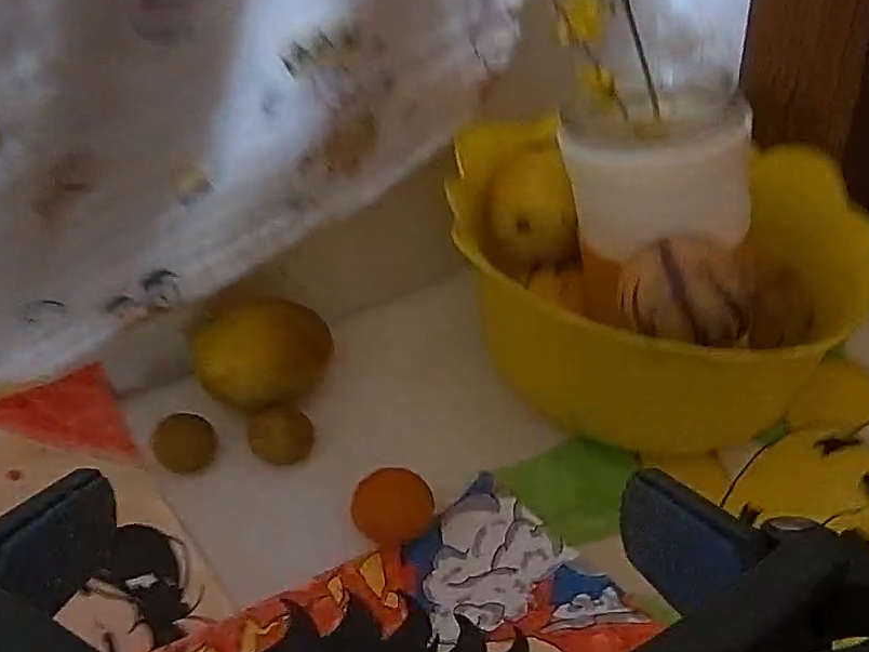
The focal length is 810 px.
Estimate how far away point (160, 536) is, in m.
0.32
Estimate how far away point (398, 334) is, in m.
0.43
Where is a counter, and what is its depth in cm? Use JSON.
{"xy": [425, 382], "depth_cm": 39.9}
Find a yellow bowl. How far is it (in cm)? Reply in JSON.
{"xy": [652, 393], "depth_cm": 30.2}
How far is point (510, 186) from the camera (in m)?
0.37
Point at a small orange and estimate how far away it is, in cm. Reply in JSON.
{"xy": [392, 503], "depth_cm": 31.8}
